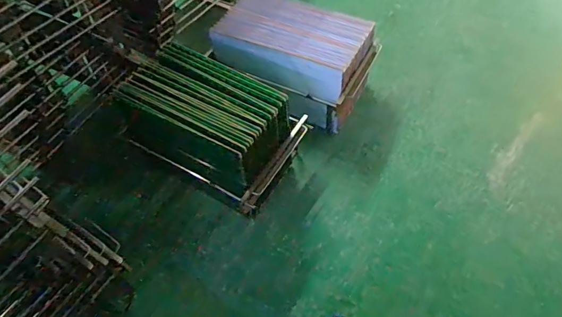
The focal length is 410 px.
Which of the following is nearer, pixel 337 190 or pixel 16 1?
pixel 16 1

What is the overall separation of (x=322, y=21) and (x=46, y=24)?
94.4cm

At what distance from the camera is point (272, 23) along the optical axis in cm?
156.9

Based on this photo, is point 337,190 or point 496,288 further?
point 337,190

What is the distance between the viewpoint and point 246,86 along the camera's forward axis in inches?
54.82

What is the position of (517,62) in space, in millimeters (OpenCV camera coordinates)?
(1121, -455, 1966)

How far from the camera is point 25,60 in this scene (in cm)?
135.3

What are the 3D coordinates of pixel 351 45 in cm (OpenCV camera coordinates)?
(26.3, -41.8, 153.4)

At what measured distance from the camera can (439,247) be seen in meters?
1.443

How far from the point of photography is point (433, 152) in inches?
66.27

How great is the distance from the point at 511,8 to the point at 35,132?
2326mm

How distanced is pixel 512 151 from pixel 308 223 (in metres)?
0.857

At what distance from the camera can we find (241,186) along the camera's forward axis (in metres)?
1.379

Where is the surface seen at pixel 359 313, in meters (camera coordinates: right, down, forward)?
(0.255, 0.498, 1.337)

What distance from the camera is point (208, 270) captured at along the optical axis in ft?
4.759

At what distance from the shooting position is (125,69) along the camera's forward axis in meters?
1.650

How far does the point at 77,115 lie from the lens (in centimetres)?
156.8

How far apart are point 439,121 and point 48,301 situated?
5.127 ft

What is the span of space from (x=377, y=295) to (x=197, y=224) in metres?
0.658

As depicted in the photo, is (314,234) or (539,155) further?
(539,155)

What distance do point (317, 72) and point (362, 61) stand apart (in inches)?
7.42

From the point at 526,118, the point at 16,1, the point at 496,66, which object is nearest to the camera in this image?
the point at 16,1

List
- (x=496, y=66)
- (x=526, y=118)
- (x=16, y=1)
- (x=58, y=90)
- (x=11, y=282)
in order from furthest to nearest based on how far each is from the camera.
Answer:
(x=496, y=66) → (x=526, y=118) → (x=58, y=90) → (x=16, y=1) → (x=11, y=282)
